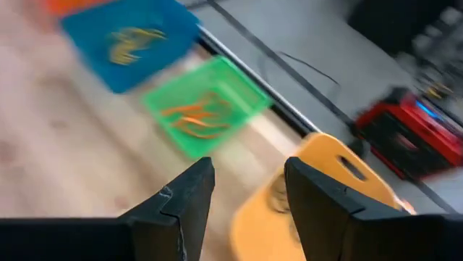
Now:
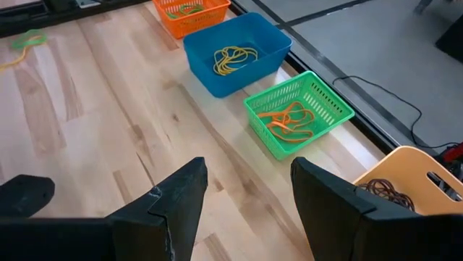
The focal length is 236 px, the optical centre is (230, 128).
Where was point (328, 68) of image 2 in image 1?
[256, 46]
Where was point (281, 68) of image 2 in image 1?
[192, 51]
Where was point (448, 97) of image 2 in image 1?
[358, 69]
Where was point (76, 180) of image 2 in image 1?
out of view
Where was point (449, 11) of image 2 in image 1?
out of view
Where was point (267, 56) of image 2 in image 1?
[174, 40]
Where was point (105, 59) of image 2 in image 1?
out of view
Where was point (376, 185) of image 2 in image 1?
hidden
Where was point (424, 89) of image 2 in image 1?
[340, 63]
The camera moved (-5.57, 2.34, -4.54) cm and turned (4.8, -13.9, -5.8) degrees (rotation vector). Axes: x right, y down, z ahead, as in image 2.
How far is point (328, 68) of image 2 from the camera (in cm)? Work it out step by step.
Match in image 1: (256, 46)
Lens distortion: small
Without the rotation = (256, 46) rotated by (-4.8, 13.9, 5.8) degrees = (323, 69)
Parallax in x = 323 − 328 = -5 px, too small to triangulate
Estimated depth ≈ 178.0 cm
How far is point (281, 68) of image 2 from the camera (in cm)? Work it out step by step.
Match in image 1: (192, 51)
Lens distortion: small
Without the rotation = (192, 51) rotated by (-4.8, 13.9, 5.8) degrees = (257, 72)
Parallax in x = 257 − 281 = -24 px
Pixels from centre = 257 − 230 = 27 px
Depth = (focal length × move right − pixels from centre × move ahead) / parallax = (236 × (-5.57) − 27 × (-4.54)) / (-24) = (-1314.52 − (-122.58)) / (-24) = -1191.94 / (-24) = 49.7 cm
